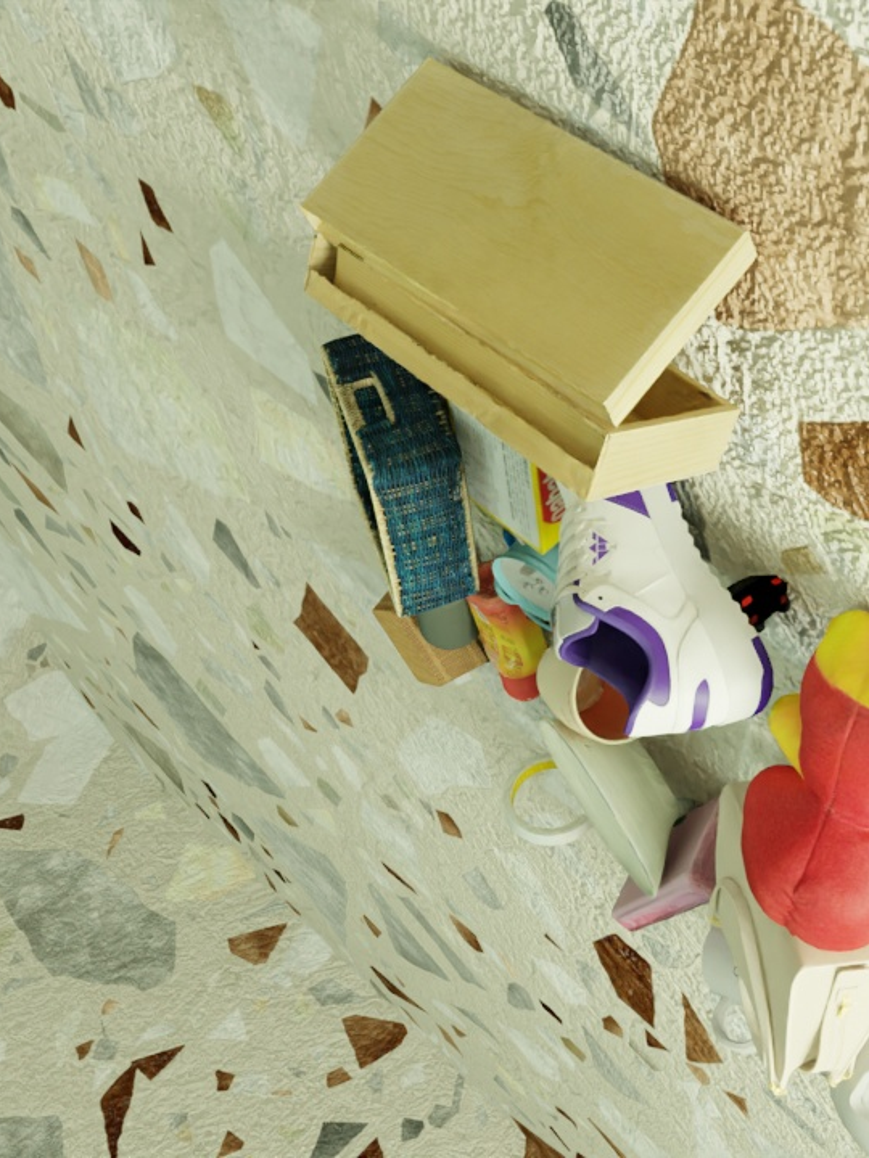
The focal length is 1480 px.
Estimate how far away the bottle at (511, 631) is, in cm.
128.3
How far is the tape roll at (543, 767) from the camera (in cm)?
140.1
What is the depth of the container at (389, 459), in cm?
113.5
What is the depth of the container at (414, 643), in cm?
140.4
